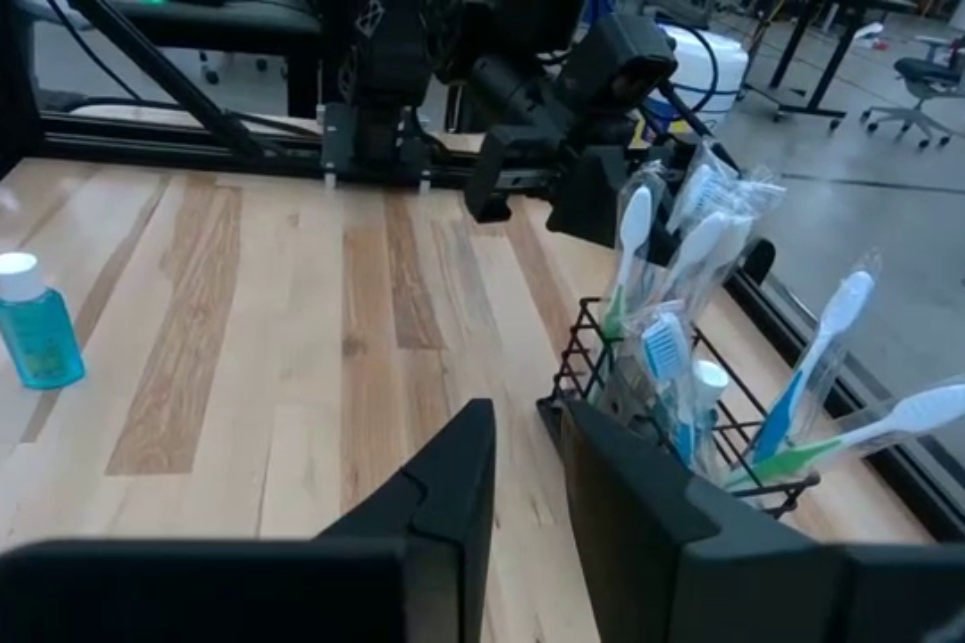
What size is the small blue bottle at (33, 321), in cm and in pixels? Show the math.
True size ≈ 9.3 cm
Edge pixels: (6, 252), (60, 388)
Apparent size = sqrt((60 - 6)^2 + (388 - 252)^2) = 146 px
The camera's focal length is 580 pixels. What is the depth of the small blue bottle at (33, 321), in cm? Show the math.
Distance from the camera = focal length * true size / apparent size = 580 * 9.3 / 146 = 36.9 cm
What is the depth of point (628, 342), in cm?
33.5
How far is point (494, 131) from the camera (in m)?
0.30
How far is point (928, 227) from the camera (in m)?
3.29
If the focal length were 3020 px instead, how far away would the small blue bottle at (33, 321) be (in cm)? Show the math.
Distance from the camera = focal length * true size / apparent size = 3020 * 9.3 / 146 = 192.4 cm
